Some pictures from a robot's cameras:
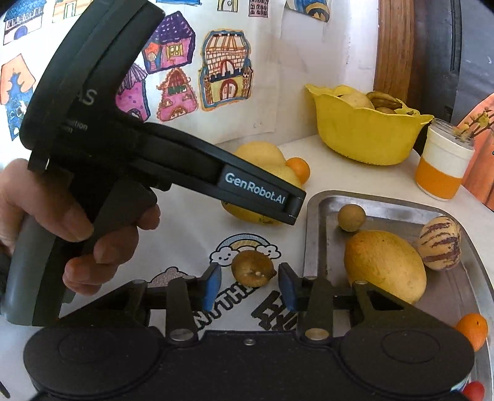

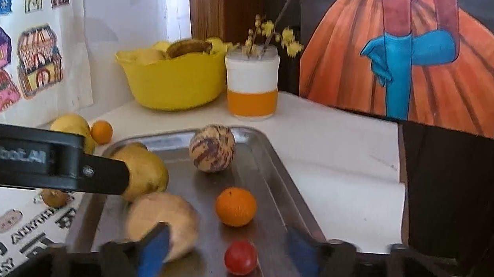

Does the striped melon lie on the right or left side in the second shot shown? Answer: left
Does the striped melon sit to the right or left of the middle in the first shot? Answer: right
